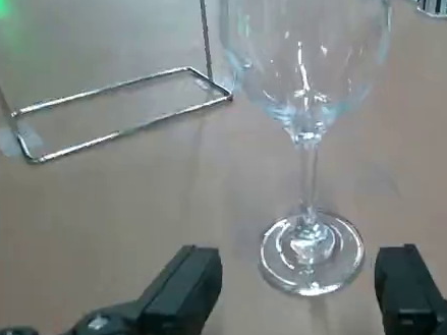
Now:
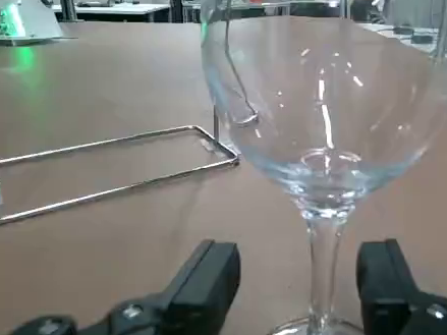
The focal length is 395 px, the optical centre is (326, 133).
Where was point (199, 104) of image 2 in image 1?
[187, 42]
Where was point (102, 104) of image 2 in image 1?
[95, 50]
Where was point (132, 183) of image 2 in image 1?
[145, 122]
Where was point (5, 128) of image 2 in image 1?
[14, 79]
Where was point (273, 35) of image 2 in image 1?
[265, 29]
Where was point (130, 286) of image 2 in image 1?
[165, 199]
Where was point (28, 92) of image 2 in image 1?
[19, 41]
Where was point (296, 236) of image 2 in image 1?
[286, 156]
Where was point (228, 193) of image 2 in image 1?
[227, 126]
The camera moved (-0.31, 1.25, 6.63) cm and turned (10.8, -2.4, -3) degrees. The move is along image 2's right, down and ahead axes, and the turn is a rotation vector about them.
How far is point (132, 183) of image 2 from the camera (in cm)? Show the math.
Match in image 1: (145, 122)
Lens distortion: small
Corrected for the turn = (145, 122) rotated by (-10.8, 2.4, 3) degrees = (162, 187)
Shift in x = 162 - 132 = 30 px
Pixels from centre = 162 - 326 = -164 px
Depth = (focal length * move right - pixels from centre * move ahead) / shift = (395 * (-0.31) - (-164) * 6.63) / 30 = (-122.45 - (-1087.32)) / 30 = 964.87 / 30 = 32.2 cm
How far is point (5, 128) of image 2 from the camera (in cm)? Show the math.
Match in image 1: (14, 79)
Lens distortion: small
Corrected for the turn = (14, 79) rotated by (-10.8, 2.4, 3) degrees = (44, 139)
Shift in x = 44 - 5 = 39 px
Pixels from centre = 44 - 326 = -282 px
Depth = (focal length * move right - pixels from centre * move ahead) / shift = (395 * (-0.31) - (-282) * 6.63) / 39 = (-122.45 - (-1869.66)) / 39 = 1747.21 / 39 = 44.8 cm
